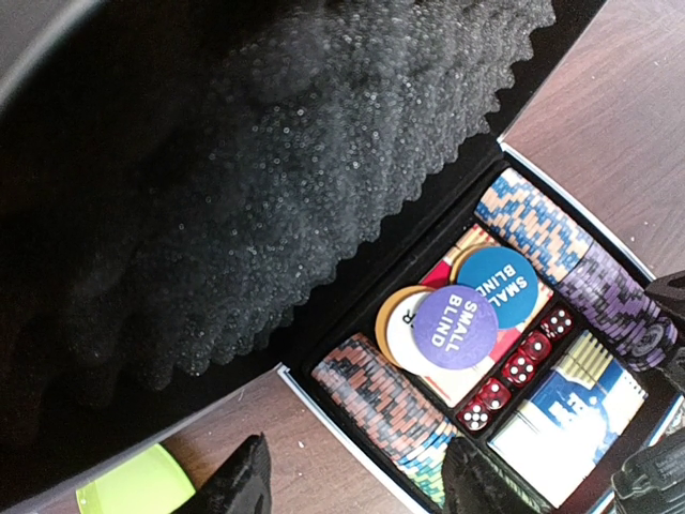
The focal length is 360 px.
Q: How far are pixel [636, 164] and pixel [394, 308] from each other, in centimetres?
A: Approximately 23.9 cm.
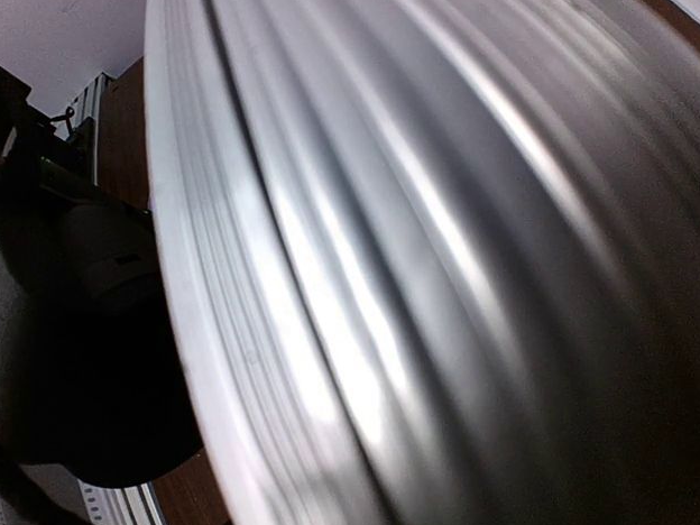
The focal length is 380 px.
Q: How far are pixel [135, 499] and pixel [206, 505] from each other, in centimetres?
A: Approximately 9.8 cm.
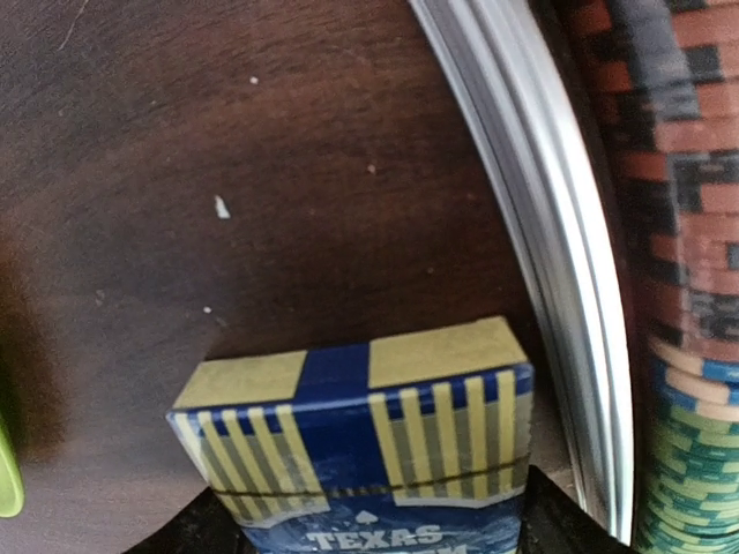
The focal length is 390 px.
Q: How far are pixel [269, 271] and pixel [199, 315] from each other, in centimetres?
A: Approximately 1.9 cm.
